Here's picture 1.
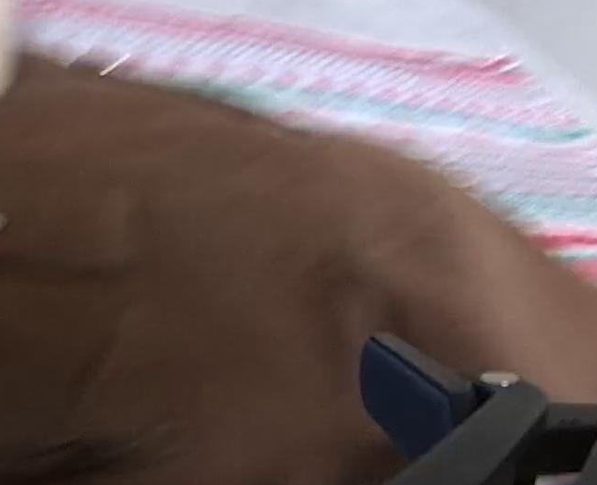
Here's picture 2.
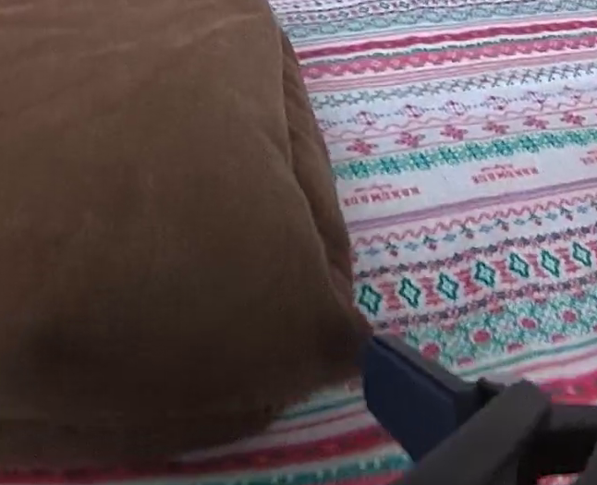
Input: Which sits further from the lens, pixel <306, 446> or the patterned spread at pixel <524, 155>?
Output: The patterned spread at pixel <524, 155>
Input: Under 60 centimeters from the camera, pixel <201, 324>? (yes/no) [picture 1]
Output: Yes
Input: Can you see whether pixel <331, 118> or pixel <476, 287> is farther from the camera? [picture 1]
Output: Pixel <331, 118>
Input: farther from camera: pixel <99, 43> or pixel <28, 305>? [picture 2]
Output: Pixel <99, 43>
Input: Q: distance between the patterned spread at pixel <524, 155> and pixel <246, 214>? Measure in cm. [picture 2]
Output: 22.0 centimeters
